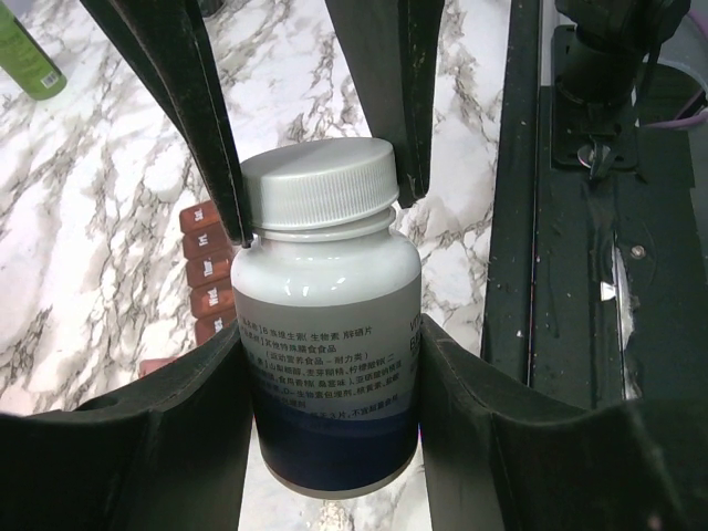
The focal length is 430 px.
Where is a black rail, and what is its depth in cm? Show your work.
Pixel: (521, 188)
Edges: (495, 190), (535, 192)
Size in the image = √((535 − 495)² + (192 − 190)²) = 40 px
Real size ≈ 3.5 cm
Depth = focal length × real size ÷ size in the image = 430 × 3.5 ÷ 40 = 37.6 cm
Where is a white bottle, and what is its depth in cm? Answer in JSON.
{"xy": [328, 332], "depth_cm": 9.6}
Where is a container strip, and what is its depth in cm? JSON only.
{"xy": [207, 269], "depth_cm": 36.0}
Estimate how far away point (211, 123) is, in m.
0.08
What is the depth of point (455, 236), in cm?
37.1
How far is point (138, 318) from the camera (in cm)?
37.3
